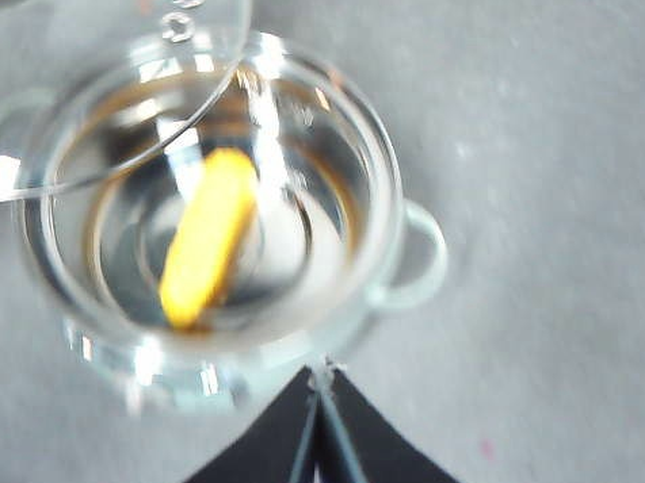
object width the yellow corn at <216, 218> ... 4.1 centimeters
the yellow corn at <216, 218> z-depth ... 41.1 centimeters
